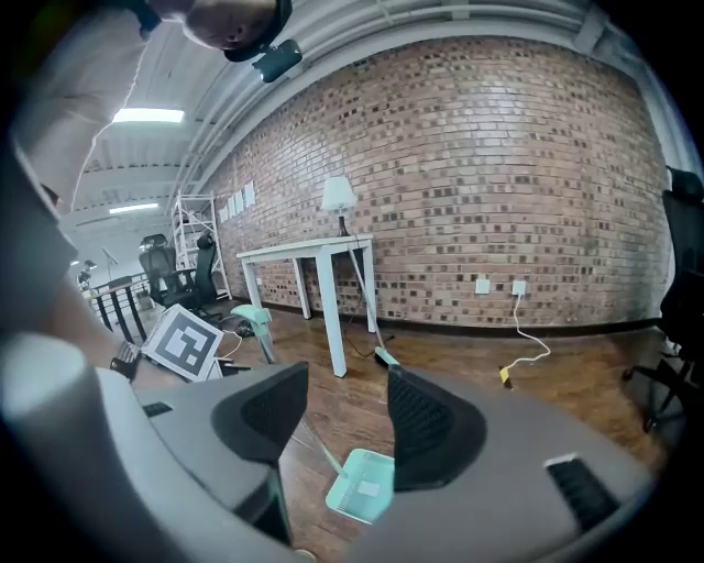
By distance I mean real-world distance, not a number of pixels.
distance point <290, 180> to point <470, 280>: 1.66 metres
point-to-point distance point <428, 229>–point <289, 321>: 1.50 metres
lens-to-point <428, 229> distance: 0.97 metres
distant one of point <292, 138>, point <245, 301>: point <245, 301>
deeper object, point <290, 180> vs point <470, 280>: point <290, 180>
